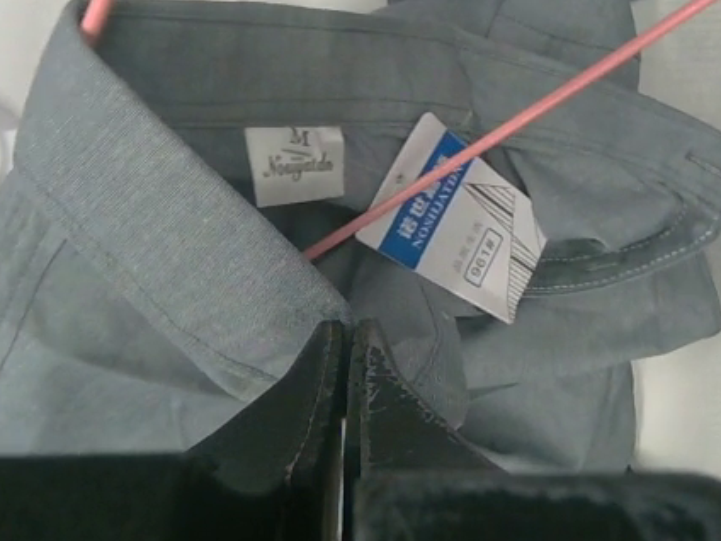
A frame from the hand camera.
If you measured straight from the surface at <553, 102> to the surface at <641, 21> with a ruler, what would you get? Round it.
0.12 m.
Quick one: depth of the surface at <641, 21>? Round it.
0.34 m.
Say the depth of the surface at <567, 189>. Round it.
0.29 m.
